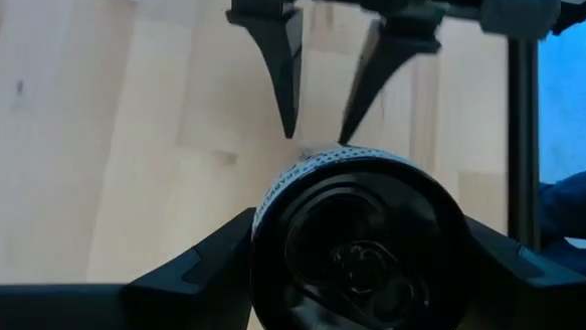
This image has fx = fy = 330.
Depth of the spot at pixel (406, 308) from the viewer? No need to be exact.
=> 3in
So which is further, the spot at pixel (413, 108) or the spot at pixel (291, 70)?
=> The spot at pixel (413, 108)
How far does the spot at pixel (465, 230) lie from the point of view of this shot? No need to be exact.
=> 3in
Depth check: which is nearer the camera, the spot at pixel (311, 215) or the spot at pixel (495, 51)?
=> The spot at pixel (311, 215)
